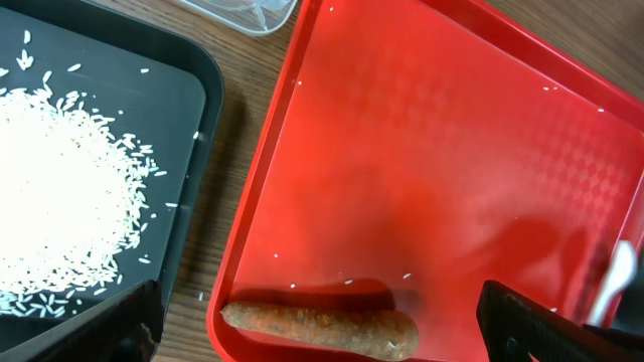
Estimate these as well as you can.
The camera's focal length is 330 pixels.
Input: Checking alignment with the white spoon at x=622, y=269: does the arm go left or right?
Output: From what I can see, right.
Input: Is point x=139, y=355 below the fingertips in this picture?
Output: Yes.
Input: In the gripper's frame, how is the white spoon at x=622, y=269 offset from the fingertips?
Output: Move 12.5 in right, 6.4 in down and 7.7 in forward.
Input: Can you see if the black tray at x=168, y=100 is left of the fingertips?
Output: yes
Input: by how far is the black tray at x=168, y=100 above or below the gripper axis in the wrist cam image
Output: Go 1.2 in up.
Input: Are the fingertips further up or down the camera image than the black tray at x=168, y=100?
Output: The fingertips are further down in the camera image.
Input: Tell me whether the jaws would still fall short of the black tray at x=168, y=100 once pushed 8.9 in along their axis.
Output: no
